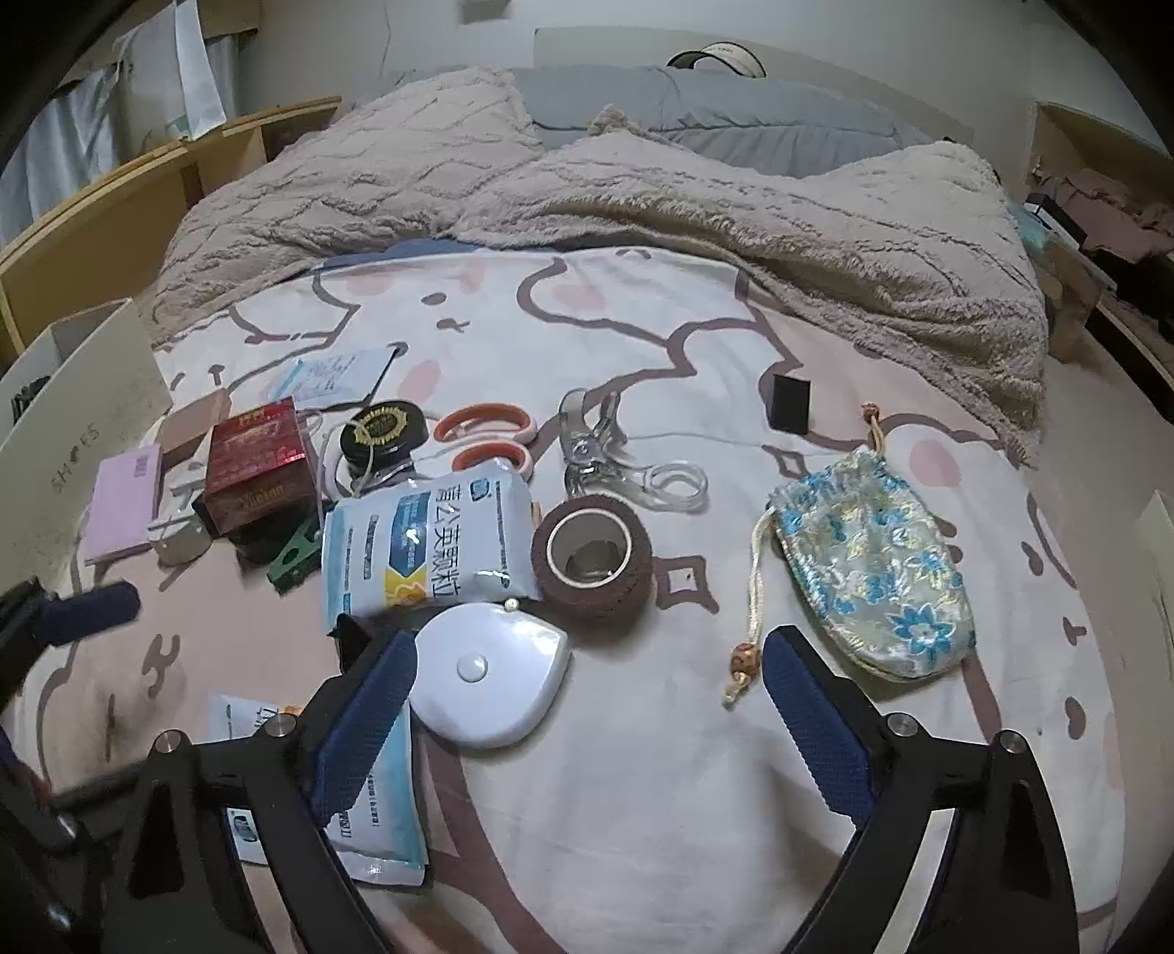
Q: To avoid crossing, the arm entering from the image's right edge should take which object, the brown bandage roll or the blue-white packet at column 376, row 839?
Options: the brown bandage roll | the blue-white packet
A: the brown bandage roll
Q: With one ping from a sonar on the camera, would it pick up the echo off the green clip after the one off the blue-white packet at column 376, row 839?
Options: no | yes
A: yes
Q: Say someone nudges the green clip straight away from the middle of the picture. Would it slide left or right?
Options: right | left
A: left
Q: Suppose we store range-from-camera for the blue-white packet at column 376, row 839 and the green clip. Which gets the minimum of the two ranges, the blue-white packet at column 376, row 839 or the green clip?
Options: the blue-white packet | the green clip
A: the blue-white packet
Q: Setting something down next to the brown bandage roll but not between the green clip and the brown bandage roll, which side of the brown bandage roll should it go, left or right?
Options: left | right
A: right
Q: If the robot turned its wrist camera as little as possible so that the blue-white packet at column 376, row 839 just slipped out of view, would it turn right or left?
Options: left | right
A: right
